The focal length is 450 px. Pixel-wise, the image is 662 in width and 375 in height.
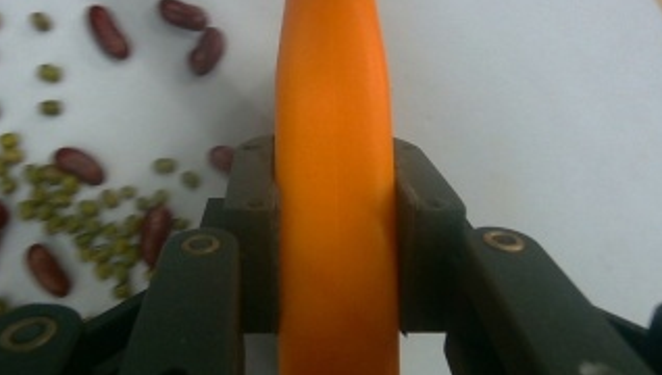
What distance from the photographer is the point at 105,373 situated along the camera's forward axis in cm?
6.0

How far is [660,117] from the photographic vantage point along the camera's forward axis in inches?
8.85

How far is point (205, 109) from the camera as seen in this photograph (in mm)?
132

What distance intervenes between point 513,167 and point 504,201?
0.014 m

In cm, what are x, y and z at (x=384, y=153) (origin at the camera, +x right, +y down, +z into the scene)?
(0.8, -0.6, 7.4)

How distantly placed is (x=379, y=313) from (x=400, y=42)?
0.118 metres

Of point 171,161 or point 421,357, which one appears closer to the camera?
point 171,161

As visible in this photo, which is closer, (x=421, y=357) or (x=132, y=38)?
(x=132, y=38)

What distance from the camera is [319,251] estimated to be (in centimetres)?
7.0

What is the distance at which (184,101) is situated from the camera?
0.129 meters

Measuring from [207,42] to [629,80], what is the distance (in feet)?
0.633

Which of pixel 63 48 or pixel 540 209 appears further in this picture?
pixel 540 209

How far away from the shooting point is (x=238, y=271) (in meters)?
0.061

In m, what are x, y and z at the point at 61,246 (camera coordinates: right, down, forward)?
(-0.070, 0.016, 0.112)

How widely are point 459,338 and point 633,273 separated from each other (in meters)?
0.173

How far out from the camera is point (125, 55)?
122 millimetres

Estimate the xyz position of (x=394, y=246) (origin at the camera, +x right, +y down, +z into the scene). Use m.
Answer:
(0.010, 0.010, 0.075)

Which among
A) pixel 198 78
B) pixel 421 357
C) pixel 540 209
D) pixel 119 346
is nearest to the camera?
pixel 119 346

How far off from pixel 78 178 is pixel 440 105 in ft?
0.405

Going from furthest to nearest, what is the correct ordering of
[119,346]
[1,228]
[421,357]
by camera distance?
[421,357]
[1,228]
[119,346]

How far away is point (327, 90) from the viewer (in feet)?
0.236

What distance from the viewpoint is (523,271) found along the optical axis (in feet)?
0.207

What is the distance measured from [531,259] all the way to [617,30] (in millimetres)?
199
